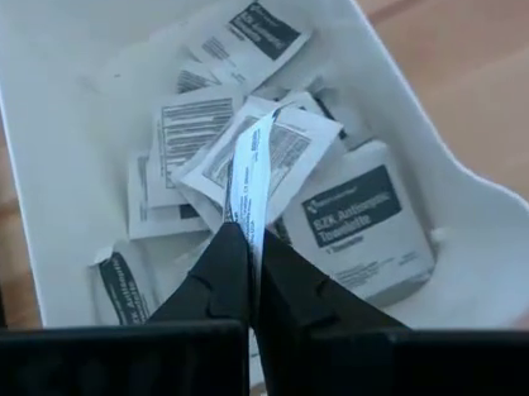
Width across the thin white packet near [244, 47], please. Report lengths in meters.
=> 0.055 m
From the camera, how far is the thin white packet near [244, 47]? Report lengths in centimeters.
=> 21.1 cm
